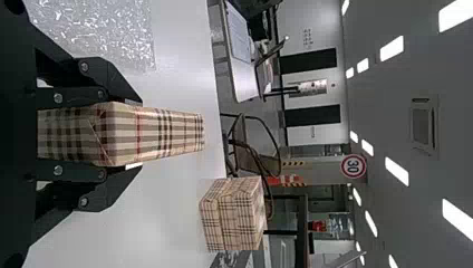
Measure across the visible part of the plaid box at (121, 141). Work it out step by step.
Actual size ~ 3.1 cm
Opposite edges: (121, 103), (121, 165)
Size in the image = 165 - 103 = 62 px
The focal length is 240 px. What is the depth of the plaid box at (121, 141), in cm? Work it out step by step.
Depth = focal length * actual size / size in the image = 240 * 3.1 / 62 = 12.0 cm
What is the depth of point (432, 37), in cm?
318.4
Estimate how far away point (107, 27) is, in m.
0.23
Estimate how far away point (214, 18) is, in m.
2.75
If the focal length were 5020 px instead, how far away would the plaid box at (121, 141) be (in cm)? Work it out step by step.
Depth = focal length * actual size / size in the image = 5020 * 3.1 / 62 = 251.0 cm
